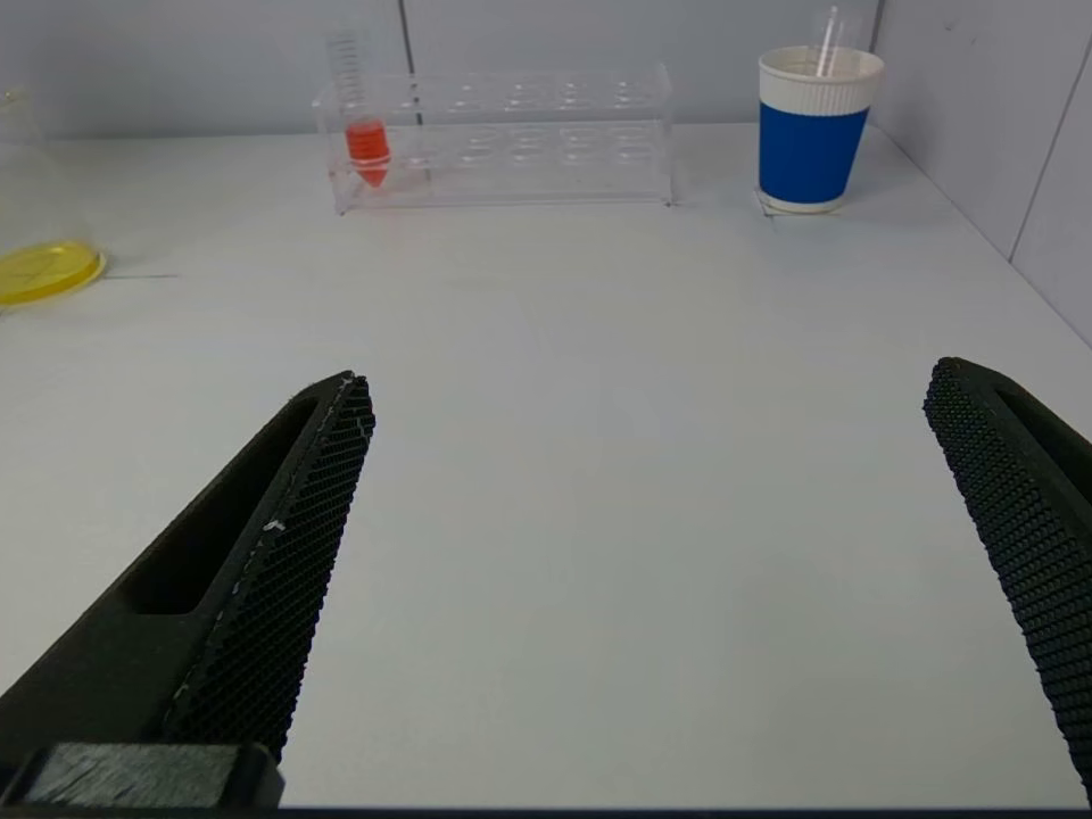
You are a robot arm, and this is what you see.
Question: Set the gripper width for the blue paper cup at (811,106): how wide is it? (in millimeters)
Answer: 64 mm, roughly.

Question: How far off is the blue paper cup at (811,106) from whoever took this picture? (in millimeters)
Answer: 450 mm.

